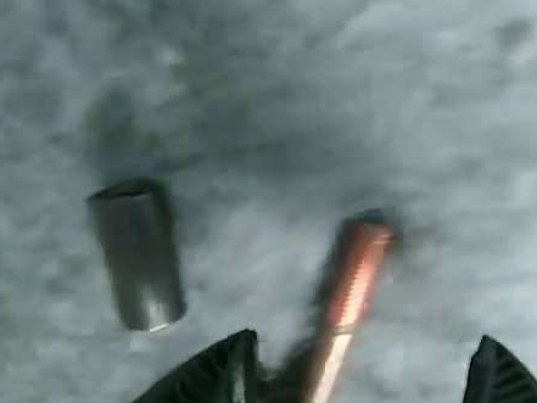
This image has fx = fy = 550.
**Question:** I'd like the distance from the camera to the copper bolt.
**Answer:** I'd say 13.8 centimeters.

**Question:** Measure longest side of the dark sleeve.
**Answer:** around 3.7 centimeters

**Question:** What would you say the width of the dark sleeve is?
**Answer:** It's about 1.7 centimeters across.

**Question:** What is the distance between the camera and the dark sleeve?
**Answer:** Close to 13.0 centimeters.

